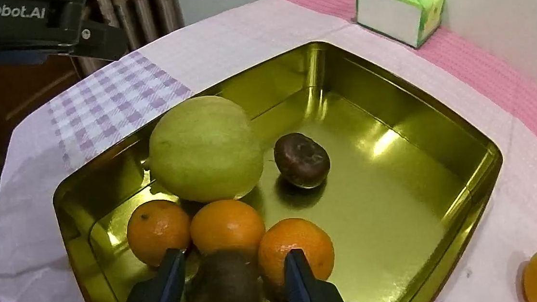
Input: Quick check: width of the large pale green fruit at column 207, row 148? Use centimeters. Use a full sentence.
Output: Width-wise, the large pale green fruit at column 207, row 148 comes in at 6.2 cm.
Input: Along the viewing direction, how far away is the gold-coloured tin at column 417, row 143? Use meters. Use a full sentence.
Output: Along the camera's viewing axis, the gold-coloured tin at column 417, row 143 is 0.197 m out.
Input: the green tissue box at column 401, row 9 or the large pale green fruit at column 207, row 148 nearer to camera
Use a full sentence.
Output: Comparing the green tissue box at column 401, row 9 with the large pale green fruit at column 207, row 148, the nearer to the camera is the large pale green fruit.
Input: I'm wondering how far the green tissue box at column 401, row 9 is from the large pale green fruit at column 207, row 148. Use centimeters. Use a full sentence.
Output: The green tissue box at column 401, row 9 lies at a distance from the large pale green fruit at column 207, row 148 of about 31.7 cm.
